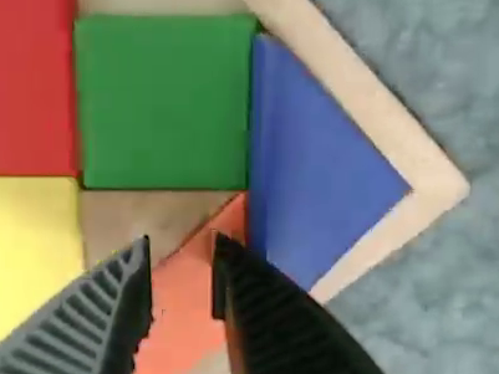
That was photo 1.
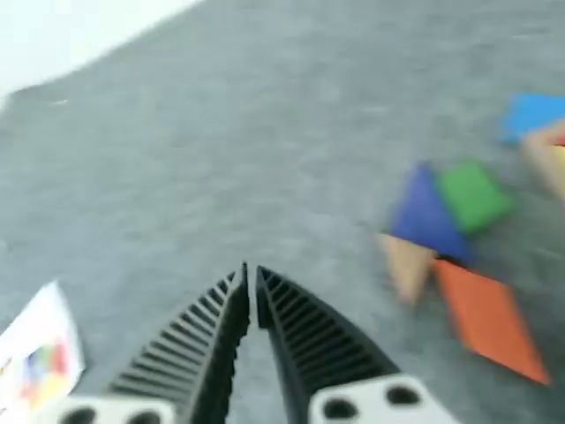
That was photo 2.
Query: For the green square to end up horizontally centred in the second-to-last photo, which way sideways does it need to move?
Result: right
